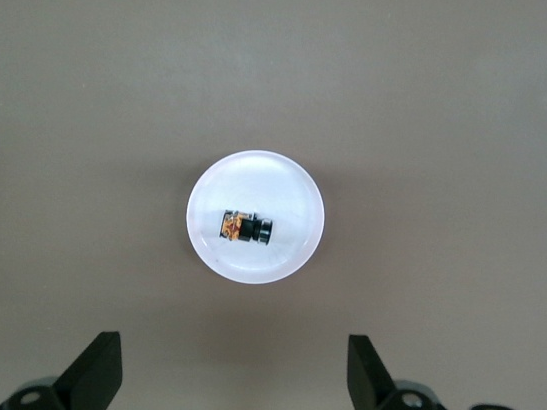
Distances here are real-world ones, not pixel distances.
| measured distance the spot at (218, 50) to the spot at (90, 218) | 28.2 centimeters. |
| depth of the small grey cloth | Not in frame. |
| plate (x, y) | (291, 176) |
